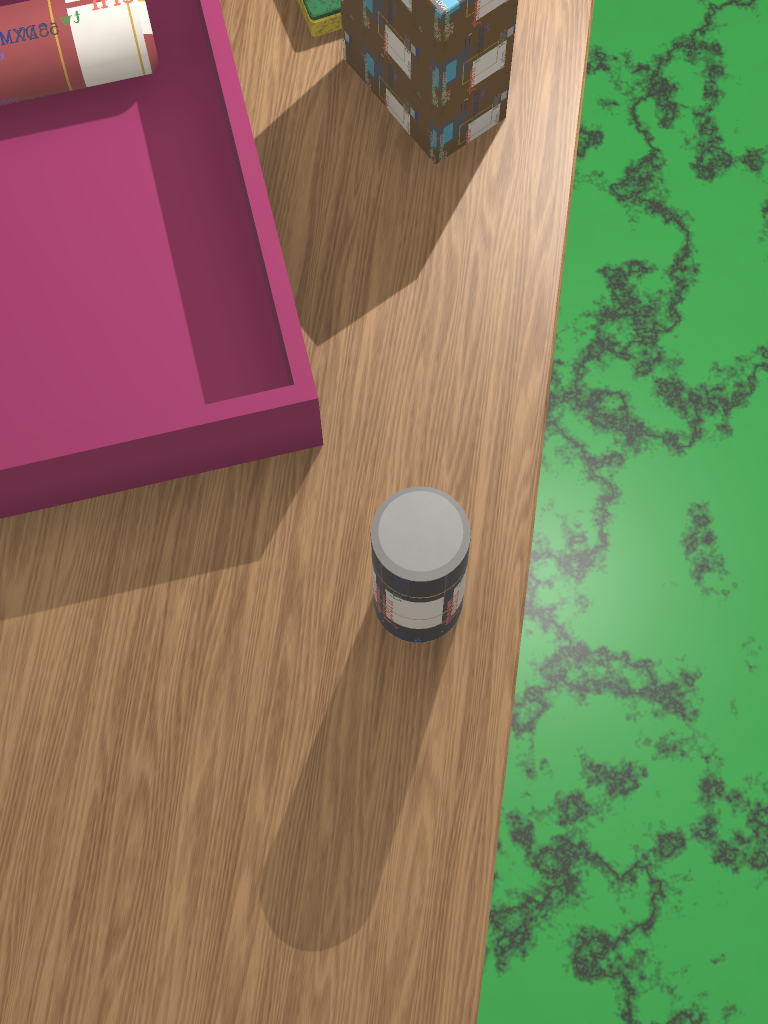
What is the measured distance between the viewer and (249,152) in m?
1.089

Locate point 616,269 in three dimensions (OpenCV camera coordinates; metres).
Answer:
(0.258, -0.269, 1.990)

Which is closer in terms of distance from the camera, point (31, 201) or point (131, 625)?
point (131, 625)

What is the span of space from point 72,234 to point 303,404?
0.223 metres

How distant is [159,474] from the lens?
3.567ft

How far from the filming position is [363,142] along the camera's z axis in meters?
1.176

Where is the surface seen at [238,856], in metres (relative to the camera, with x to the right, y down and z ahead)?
(-0.083, 0.197, 1.025)

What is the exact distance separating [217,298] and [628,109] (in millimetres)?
1050

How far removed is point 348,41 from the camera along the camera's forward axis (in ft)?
3.834

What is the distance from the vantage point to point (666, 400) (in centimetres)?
193.8

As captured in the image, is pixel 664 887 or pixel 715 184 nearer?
pixel 664 887

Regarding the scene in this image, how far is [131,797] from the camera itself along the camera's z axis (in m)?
1.036

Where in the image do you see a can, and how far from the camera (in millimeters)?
(419, 563), 941 millimeters

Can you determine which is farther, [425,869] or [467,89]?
[467,89]

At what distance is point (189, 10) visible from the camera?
1207 mm

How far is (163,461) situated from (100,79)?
0.888 ft

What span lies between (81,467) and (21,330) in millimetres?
132

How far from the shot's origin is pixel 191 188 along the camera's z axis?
1162 mm
